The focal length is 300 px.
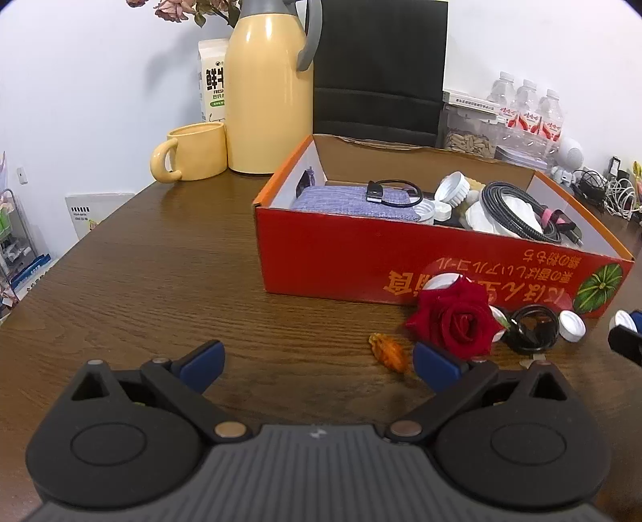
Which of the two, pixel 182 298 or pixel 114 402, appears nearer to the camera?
pixel 114 402

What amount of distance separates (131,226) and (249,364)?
263 millimetres

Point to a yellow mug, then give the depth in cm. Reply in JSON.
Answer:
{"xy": [193, 153], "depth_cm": 40.3}

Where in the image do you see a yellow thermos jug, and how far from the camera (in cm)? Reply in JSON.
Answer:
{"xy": [269, 88], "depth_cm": 36.2}

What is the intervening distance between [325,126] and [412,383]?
490 mm

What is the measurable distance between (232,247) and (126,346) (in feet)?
0.452

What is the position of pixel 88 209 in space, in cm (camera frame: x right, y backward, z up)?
(-86.5, -85.9, 22.0)

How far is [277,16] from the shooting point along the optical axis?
1.019ft

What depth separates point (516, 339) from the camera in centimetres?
17.4

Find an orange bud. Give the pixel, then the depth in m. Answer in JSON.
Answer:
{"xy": [387, 351], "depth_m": 0.172}

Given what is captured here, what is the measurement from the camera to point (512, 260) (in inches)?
6.92

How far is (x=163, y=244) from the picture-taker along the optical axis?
0.284 meters

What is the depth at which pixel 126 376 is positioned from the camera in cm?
8.0

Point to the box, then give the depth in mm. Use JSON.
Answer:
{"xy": [401, 273], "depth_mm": 195}

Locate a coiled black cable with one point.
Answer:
(532,327)

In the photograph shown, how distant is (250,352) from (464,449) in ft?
0.504

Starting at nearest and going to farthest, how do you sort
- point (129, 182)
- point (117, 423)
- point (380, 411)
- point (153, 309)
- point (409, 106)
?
point (117, 423), point (380, 411), point (153, 309), point (409, 106), point (129, 182)

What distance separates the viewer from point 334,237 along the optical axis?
184 mm

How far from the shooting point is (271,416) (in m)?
0.147

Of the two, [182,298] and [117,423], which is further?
[182,298]

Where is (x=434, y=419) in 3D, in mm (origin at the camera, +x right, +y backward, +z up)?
(28, -62, -37)

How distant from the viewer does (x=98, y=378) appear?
72 mm
